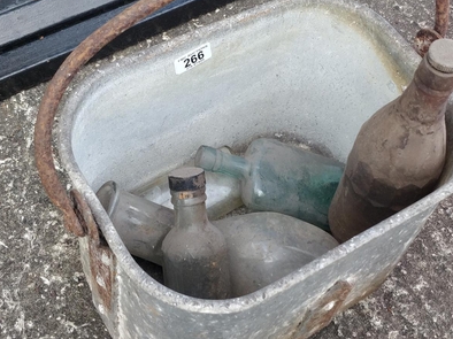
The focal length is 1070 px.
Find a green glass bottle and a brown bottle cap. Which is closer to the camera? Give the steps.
Green glass bottle: pixel (279, 178), depth ≈ 102.3 cm
Brown bottle cap: pixel (446, 55), depth ≈ 80.8 cm
Depths: 80.8 < 102.3
Closer to the camera: brown bottle cap
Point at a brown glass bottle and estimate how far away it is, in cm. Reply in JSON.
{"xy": [398, 147], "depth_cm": 90.2}
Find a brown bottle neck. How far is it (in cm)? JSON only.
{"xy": [428, 94], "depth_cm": 83.4}
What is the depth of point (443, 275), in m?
1.07
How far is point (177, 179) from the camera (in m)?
0.86
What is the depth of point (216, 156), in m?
1.00
